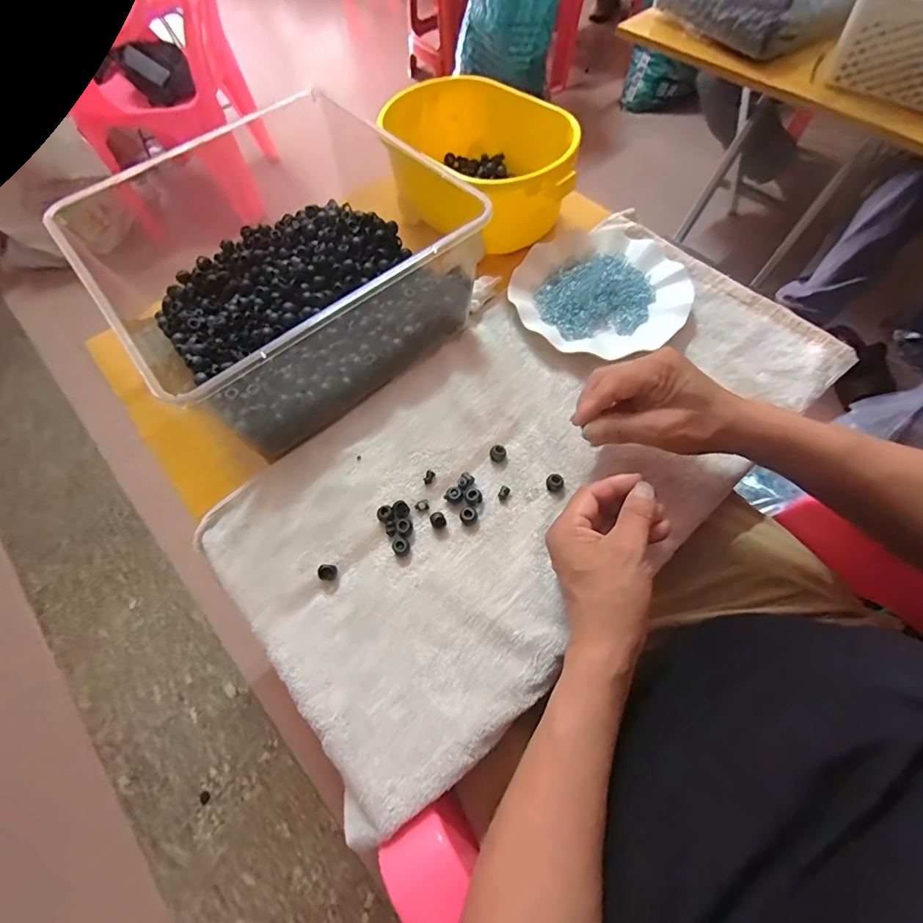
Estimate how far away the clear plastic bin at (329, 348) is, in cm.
46.5
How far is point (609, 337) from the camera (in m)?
0.496
